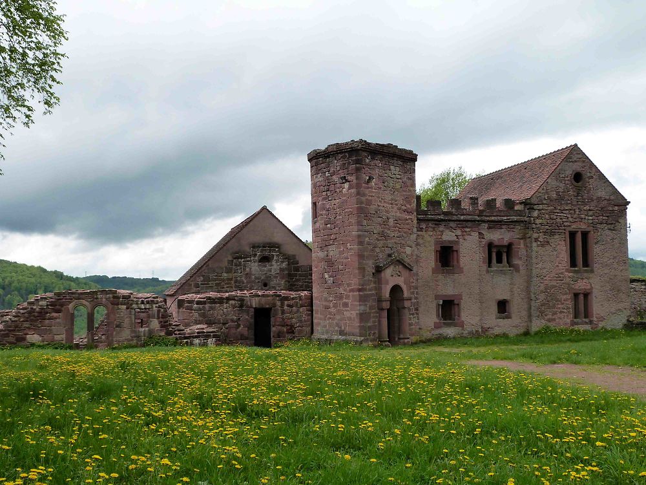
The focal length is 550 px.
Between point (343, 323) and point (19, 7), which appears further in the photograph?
point (343, 323)

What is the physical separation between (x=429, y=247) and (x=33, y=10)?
57.0 feet

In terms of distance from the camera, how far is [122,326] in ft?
64.6

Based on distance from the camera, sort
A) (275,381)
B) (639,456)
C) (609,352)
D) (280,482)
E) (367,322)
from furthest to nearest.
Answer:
(367,322) → (609,352) → (275,381) → (639,456) → (280,482)

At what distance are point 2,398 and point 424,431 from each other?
600 centimetres

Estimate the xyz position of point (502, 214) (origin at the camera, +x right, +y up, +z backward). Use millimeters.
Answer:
(8168, 1280, -25281)

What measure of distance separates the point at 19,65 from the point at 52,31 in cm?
107

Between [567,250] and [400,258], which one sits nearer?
[400,258]

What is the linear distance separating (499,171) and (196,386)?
25.2 metres

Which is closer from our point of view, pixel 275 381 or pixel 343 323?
pixel 275 381

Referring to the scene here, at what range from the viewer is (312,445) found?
657 centimetres

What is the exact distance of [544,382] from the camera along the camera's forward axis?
37.1 ft

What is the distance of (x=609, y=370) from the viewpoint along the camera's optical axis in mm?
14570

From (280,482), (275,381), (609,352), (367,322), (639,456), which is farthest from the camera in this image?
(367,322)

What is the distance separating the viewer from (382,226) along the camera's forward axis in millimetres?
21516

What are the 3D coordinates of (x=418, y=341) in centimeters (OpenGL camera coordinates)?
(397, -411, -2297)

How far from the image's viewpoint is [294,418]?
7828 millimetres

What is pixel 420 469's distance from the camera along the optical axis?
596 centimetres

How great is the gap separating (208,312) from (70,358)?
26.7 feet

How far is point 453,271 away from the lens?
79.9 ft

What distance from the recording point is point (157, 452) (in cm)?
608

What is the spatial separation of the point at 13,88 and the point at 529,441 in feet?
37.0

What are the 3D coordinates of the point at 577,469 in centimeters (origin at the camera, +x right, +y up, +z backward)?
(279, -248, -607)
